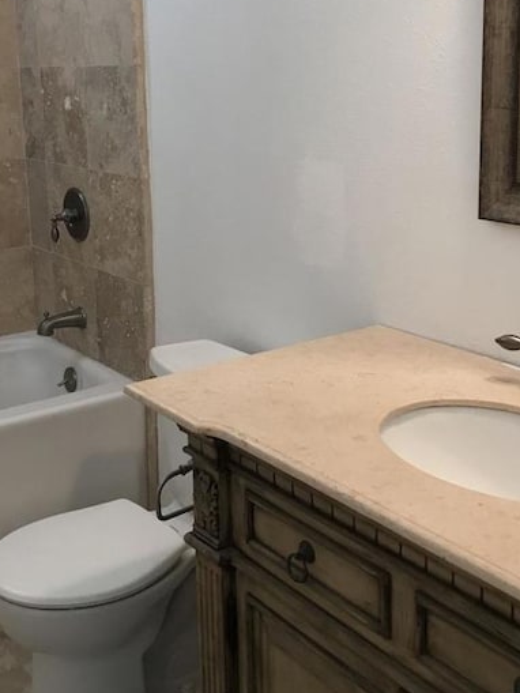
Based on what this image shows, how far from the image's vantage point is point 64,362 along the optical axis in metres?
3.27

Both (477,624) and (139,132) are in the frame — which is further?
(139,132)

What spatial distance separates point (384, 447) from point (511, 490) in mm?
269

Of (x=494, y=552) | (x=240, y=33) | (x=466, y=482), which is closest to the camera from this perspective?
(x=494, y=552)

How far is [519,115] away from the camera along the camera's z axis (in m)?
1.60

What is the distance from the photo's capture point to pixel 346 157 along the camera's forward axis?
1970 millimetres

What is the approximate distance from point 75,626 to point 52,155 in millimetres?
1743

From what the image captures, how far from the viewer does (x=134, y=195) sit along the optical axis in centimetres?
273

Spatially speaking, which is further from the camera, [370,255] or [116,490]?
[116,490]

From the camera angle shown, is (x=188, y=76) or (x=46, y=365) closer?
(x=188, y=76)

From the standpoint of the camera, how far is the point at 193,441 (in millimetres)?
1594

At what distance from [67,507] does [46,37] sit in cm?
152

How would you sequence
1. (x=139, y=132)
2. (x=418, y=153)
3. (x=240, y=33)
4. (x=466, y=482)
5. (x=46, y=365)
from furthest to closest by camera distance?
(x=46, y=365) → (x=139, y=132) → (x=240, y=33) → (x=418, y=153) → (x=466, y=482)

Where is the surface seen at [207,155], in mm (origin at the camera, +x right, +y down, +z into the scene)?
(-135, -491, 2402)

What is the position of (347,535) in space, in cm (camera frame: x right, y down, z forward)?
(12, 26, 134)

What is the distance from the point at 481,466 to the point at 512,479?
0.05 metres

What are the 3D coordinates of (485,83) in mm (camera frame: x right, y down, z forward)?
(392, -458, 1638)

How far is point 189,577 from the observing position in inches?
85.6

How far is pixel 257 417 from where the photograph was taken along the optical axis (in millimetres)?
1474

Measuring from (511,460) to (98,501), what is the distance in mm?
1640

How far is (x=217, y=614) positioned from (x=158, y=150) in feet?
4.58

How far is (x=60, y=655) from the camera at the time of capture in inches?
80.2

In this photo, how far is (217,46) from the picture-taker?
2.28 m
